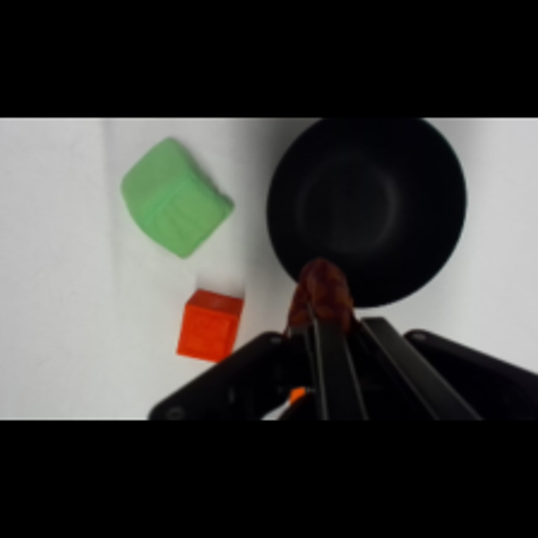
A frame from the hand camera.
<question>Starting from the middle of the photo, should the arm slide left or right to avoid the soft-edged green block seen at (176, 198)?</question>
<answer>right</answer>
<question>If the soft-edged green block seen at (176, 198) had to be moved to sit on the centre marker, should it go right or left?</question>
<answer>right</answer>
